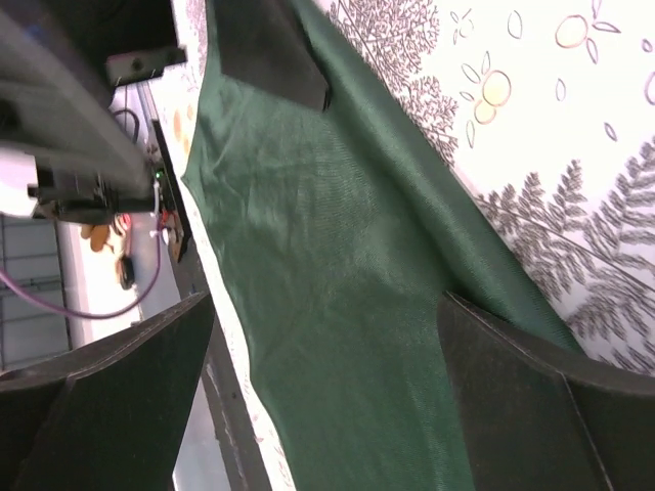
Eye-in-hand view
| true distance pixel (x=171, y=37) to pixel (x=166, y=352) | 177 millimetres. |
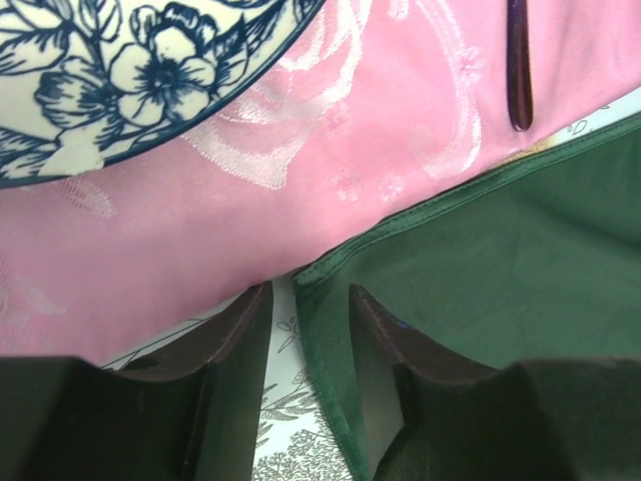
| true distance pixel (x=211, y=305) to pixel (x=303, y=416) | 80 millimetres. |
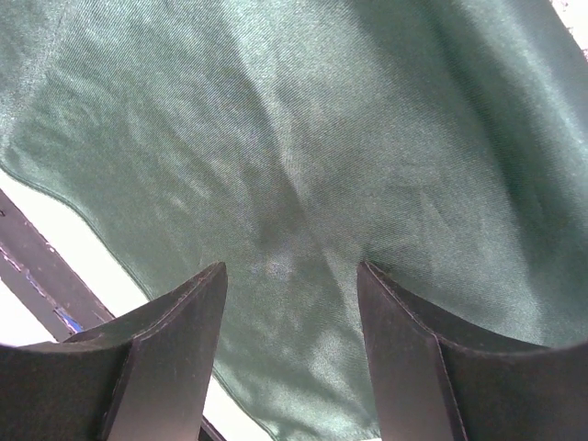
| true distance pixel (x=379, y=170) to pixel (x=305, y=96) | 37 millimetres. |
